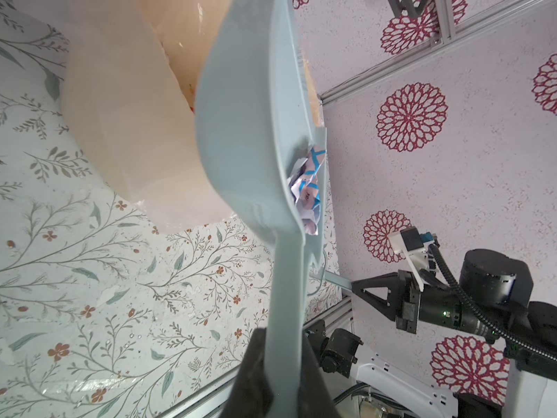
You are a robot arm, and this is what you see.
Prompt: Give me the depth of the surface at 10,65. [centimeters] Leave out the unit.
Response: 28.6

Prompt: what's the real distance the surface at 10,65 to the surface at 456,106
[centimeters] Leave out the unit.
Response: 95.9

Prompt: Checking: how far is the surface at 139,176 from my camera right now? [centimeters] Leave out the unit.
Response: 19.8

Prompt: What's the distance to the surface at 456,106 from the camera position? [centimeters] Leave out the unit.
Response: 69.4

Prompt: Need depth of the surface at 152,185 from the camera. [centimeters] Leave out the unit.
Response: 19.9

Prompt: What is the Euclidean distance between the surface at 424,146 and the surface at 139,176? [centimeters] Leave out the unit.
Response: 81.6

